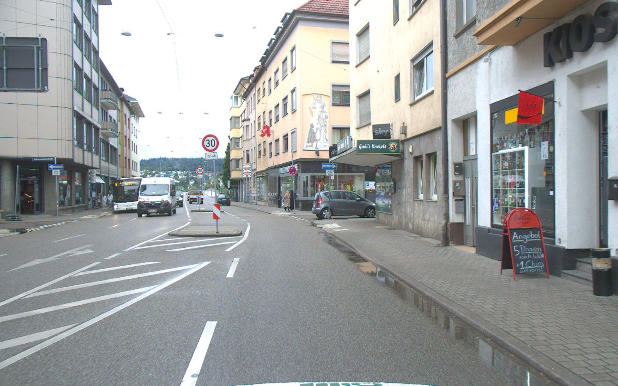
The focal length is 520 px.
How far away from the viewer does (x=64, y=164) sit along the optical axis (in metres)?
35.9

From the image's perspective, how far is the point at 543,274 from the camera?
795 cm

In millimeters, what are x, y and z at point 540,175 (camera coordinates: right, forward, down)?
(4293, 9850, -258)

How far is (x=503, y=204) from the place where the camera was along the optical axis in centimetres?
1088

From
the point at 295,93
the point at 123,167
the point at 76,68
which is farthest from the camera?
the point at 123,167

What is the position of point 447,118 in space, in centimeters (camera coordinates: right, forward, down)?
(359, 1398, -182)

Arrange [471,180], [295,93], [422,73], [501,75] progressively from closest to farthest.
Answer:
[501,75] → [471,180] → [422,73] → [295,93]

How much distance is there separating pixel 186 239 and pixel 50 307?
32.5 feet

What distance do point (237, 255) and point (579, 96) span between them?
26.6 ft

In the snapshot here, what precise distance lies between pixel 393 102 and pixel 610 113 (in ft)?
41.7

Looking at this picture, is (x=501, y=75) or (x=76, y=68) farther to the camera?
(x=76, y=68)

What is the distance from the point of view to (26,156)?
3234 cm

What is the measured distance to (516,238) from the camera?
28.2 ft

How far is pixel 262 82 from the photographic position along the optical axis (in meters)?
59.1

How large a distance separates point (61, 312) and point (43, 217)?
99.0ft

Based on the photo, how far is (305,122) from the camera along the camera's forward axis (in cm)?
3979

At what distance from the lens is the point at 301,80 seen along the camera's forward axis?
130 ft

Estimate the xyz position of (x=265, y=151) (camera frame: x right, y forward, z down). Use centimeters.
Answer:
(-544, 5845, -406)

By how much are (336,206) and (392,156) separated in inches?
431

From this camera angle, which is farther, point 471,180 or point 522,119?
point 471,180

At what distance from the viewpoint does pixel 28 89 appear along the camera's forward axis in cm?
1793

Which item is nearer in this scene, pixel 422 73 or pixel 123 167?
pixel 422 73

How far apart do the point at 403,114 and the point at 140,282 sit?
12.4m
